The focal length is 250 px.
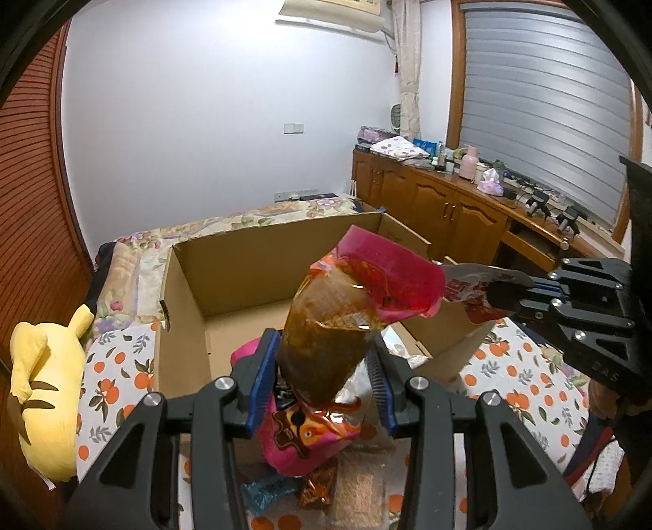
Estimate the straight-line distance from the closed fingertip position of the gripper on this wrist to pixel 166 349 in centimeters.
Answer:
13.0

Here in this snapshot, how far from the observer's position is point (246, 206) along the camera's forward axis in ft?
6.67

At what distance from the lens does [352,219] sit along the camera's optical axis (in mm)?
357

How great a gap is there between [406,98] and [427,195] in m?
0.94

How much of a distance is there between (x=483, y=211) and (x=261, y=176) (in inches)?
65.83

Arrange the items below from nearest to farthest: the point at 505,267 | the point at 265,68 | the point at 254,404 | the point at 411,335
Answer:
the point at 254,404 → the point at 411,335 → the point at 505,267 → the point at 265,68

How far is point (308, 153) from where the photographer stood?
200.7 cm

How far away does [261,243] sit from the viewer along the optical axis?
1.041 ft

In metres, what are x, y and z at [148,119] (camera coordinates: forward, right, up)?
(1.232, -1.276, 1.104)

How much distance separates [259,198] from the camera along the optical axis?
2048 millimetres

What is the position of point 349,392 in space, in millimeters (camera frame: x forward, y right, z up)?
(101, 11, -54)

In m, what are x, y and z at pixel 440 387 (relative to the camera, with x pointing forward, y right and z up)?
(0.073, 0.040, -0.040)

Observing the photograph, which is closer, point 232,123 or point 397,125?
point 232,123

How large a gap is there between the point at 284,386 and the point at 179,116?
2.01 metres

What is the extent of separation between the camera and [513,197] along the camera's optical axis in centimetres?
121.9

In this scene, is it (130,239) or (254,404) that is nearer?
(254,404)

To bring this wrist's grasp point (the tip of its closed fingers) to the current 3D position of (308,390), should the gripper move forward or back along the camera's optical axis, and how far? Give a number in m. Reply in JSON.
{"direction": "back", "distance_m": 0.038}

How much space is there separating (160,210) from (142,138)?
612 mm

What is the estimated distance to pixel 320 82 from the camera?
1657mm

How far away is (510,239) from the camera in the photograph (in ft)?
3.47

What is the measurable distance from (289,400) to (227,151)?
201.9 cm

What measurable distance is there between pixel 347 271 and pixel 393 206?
1960mm

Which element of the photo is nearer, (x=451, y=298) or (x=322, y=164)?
(x=451, y=298)

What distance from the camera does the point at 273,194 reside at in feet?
6.84

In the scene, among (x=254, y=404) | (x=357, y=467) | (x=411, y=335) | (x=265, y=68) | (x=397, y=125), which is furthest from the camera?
(x=397, y=125)

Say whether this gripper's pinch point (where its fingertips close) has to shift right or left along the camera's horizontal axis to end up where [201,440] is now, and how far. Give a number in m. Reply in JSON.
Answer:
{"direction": "left", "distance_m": 0.032}

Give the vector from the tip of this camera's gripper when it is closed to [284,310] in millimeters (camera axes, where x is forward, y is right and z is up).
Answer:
(233, -59, -22)
